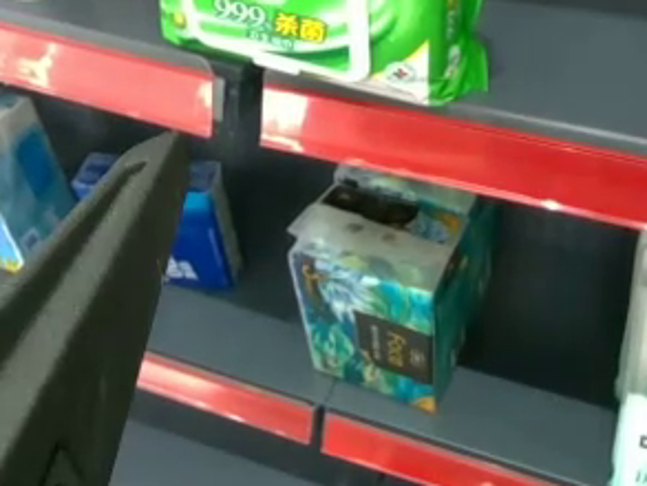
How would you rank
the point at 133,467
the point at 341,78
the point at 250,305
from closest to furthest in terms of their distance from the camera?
the point at 341,78 < the point at 250,305 < the point at 133,467

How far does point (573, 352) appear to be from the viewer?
73.8 centimetres

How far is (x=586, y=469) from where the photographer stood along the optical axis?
656 mm

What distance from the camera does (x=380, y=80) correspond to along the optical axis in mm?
395

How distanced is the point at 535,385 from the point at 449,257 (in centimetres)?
21.3

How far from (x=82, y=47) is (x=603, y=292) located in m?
0.573

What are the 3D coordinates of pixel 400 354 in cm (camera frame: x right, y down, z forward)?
(7.0, 9.9, 65.5)

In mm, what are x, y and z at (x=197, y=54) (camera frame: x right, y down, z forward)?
(-74, -113, 439)

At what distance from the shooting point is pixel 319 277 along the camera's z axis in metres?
0.625

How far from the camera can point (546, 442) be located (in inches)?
26.75

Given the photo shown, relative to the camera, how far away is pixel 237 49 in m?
0.420

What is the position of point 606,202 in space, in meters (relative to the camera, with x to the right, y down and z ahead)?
(0.153, -0.022, 0.379)

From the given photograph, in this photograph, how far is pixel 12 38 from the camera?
0.504 metres

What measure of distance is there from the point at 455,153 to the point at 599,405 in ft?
1.359

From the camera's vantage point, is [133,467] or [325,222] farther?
[133,467]

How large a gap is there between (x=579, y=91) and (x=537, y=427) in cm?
39.5

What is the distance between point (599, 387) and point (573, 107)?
0.412m

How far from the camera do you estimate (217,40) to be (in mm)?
421

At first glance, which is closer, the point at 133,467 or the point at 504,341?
the point at 504,341

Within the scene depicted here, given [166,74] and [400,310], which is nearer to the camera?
[166,74]

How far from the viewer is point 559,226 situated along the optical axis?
2.663ft

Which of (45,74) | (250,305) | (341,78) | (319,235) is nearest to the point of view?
(341,78)

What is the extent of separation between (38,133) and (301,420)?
1.376 feet
